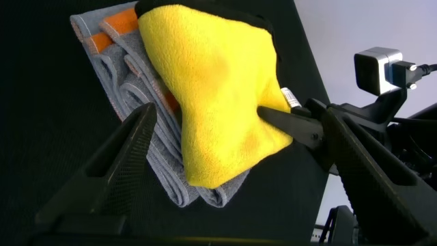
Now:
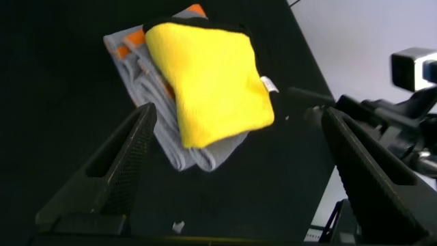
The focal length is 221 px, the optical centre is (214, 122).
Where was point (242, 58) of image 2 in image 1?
[265, 60]
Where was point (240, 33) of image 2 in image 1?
[262, 29]
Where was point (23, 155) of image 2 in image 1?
out of view
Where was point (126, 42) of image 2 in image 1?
[106, 28]
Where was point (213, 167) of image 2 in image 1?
[223, 203]
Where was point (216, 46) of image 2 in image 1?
[237, 44]
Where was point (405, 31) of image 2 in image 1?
[413, 36]
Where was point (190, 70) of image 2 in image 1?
[206, 78]
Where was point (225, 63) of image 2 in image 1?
[248, 67]
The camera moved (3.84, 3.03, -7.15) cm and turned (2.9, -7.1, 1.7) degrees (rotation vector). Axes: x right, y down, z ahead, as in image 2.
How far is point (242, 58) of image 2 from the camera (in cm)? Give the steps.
In image 1: (265, 60)
Lens distortion: small
Corrected for the turn = (265, 60) rotated by (-2.9, 7.1, -1.7) degrees = (292, 68)
Parallax in x = 292 − 242 = 50 px
Pixels from centre = 292 − 214 = 78 px
Depth = (focal length × move right − pixels from centre × move ahead) ÷ parallax = (221 × 3.84 − 78 × (-7.15)) ÷ 50 = (848.64 − (-557.7)) ÷ 50 = 1406.34 ÷ 50 = 28.1 cm
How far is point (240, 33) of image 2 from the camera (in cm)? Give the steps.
In image 1: (262, 29)
Lens distortion: small
Corrected for the turn = (262, 29) rotated by (-2.9, 7.1, -1.7) degrees = (288, 37)
Parallax in x = 288 − 240 = 48 px
Pixels from centre = 288 − 214 = 74 px
Depth = (focal length × move right − pixels from centre × move ahead) ÷ parallax = (221 × 3.84 − 74 × (-7.15)) ÷ 48 = (848.64 − (-529.1)) ÷ 48 = 1377.74 ÷ 48 = 28.7 cm
